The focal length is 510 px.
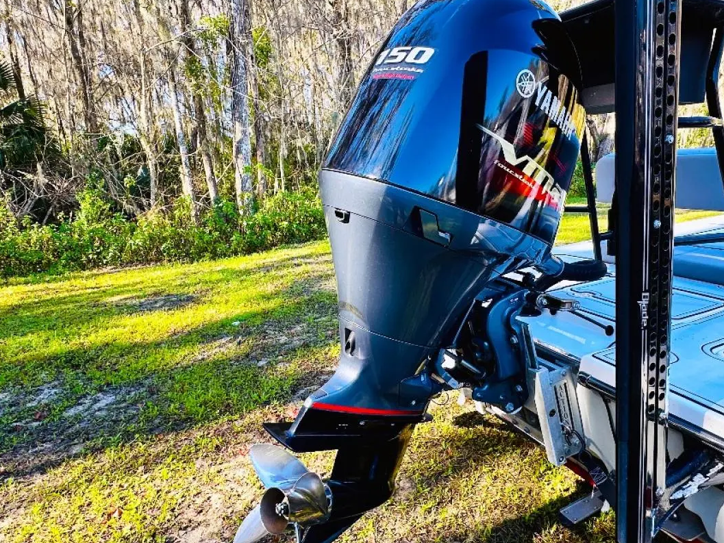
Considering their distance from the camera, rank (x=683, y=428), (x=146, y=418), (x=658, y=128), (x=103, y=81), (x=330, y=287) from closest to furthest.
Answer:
1. (x=658, y=128)
2. (x=683, y=428)
3. (x=146, y=418)
4. (x=330, y=287)
5. (x=103, y=81)

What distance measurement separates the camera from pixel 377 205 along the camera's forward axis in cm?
130

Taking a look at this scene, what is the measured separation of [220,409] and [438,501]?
1462mm

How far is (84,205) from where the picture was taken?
7.52 m

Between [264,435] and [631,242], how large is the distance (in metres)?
2.19

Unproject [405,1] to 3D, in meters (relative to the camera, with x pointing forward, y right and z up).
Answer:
(9.07, 0.78, 4.78)

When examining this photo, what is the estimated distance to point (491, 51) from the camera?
4.40ft

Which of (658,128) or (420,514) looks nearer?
(658,128)

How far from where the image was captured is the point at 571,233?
7427 millimetres

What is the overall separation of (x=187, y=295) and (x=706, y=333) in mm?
4813

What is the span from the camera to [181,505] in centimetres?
221

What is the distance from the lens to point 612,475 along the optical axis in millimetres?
1331

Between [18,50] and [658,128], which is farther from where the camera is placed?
[18,50]

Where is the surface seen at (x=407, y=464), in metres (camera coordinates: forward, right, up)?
(2.37, 0.22, -0.91)

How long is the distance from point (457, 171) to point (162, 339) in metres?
3.48

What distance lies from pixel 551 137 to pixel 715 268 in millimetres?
1314

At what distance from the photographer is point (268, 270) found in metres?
6.44

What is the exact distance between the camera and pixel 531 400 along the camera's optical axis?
1533mm

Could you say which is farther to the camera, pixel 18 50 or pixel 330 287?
pixel 18 50

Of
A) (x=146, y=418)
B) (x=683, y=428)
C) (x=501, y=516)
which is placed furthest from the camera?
(x=146, y=418)

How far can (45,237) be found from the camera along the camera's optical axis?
23.2ft

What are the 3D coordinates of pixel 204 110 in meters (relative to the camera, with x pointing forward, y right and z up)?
(10.58, -3.18, 3.26)

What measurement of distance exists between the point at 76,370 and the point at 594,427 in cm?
343
